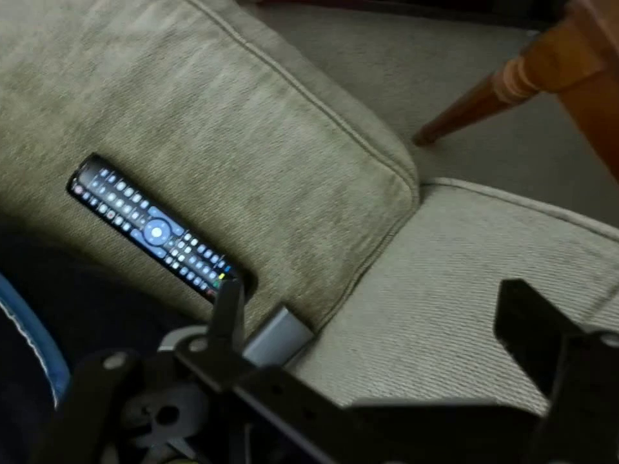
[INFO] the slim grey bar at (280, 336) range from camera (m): 0.498
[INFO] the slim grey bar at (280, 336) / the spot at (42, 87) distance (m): 0.359
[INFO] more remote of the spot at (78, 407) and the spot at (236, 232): spot at (236, 232)
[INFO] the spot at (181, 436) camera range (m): 0.113
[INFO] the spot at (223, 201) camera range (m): 0.484
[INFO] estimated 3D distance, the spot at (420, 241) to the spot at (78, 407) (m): 0.391
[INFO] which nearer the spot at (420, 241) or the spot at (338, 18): spot at (420, 241)
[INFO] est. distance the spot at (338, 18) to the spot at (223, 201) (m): 0.618
